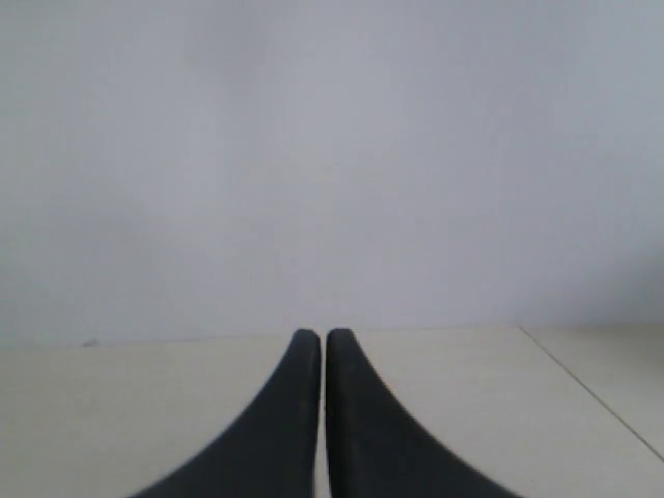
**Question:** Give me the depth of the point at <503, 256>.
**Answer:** 27.8 in

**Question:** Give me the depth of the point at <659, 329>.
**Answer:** 29.7 in

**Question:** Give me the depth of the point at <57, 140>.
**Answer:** 23.9 in

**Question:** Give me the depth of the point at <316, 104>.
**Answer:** 24.4 in

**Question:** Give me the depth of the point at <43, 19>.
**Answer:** 22.4 in

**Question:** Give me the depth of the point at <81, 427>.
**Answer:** 20.2 in

